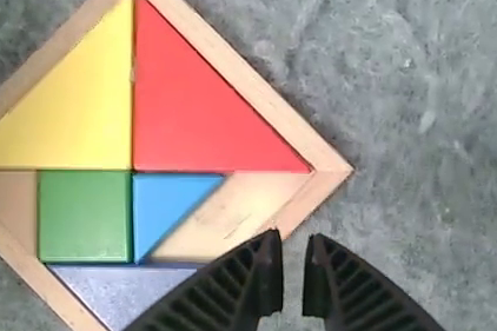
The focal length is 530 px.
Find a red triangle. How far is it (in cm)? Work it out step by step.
Pixel: (193, 125)
Endpoints: (135, 168), (224, 81)
Apparent size = √((224 − 135)² + (168 − 81)²) = 124 px
True size ≈ 4.8 cm
Distance = focal length × true size / apparent size = 530 × 4.8 / 124 = 20.5 cm
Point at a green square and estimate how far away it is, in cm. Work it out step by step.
Pixel: (83, 205)
Endpoints: (38, 216), (130, 216)
Apparent size = 130 − 38 = 92 px
True size ≈ 3.5 cm
Distance = focal length × true size / apparent size = 530 × 3.5 / 92 = 20.2 cm
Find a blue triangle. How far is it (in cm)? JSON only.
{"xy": [164, 198], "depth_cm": 20.6}
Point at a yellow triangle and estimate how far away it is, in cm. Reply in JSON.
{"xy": [72, 123], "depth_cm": 20.6}
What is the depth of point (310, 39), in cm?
21.4
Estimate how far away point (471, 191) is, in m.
0.21
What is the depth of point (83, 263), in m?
0.21
